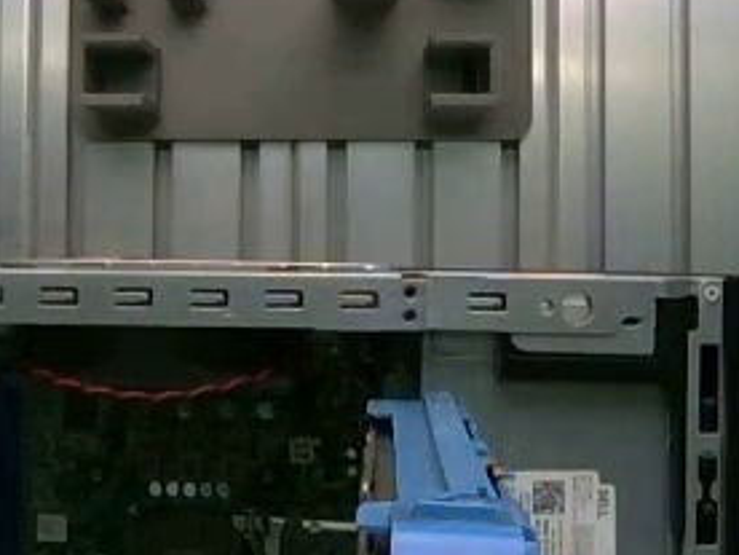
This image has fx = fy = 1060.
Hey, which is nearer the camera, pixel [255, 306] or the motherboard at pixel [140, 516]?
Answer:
Looks like pixel [255, 306].
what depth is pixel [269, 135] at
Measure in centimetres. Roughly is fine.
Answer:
Pixel [269, 135] sits about 48 centimetres away.
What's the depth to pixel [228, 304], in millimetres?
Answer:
312 millimetres, roughly.
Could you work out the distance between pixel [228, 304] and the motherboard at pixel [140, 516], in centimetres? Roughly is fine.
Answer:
Somewhere around 19 centimetres.
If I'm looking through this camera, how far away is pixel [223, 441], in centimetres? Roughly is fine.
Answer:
Around 47 centimetres.
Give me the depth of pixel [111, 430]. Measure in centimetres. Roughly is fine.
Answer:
47 centimetres, roughly.
